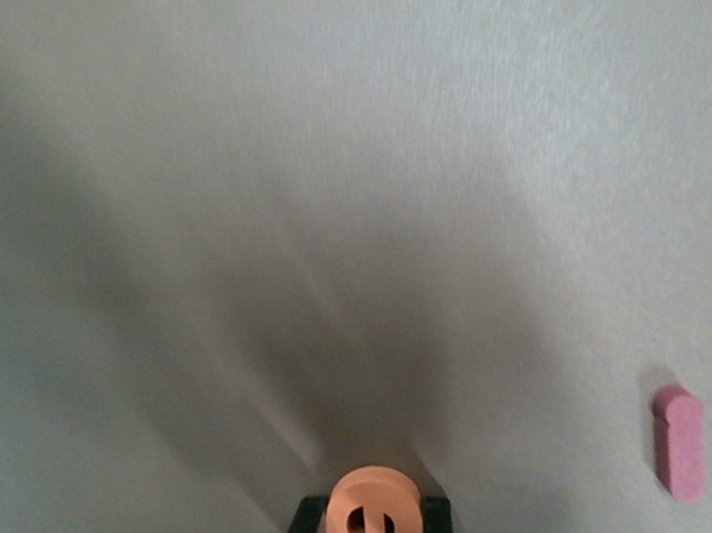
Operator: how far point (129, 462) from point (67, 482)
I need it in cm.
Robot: 1.9 cm.
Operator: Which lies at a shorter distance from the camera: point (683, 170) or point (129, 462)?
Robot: Point (683, 170).
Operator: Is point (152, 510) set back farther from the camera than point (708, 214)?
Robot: Yep.
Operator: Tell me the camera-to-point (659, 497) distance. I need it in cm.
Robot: 14.1 cm.
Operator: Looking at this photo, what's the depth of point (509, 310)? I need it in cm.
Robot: 14.0 cm.
